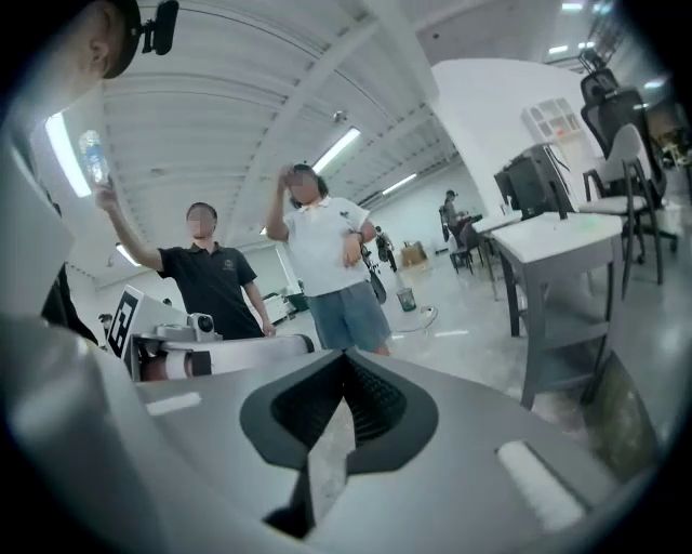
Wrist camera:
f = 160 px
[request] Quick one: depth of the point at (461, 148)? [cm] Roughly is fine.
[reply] 166 cm
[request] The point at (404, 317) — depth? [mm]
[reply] 2037 mm
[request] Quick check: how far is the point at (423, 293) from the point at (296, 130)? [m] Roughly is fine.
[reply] 3.15 m
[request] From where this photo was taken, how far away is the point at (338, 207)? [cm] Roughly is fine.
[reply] 89 cm
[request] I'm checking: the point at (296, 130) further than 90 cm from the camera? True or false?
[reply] True
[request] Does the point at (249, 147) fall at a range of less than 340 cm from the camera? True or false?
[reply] True
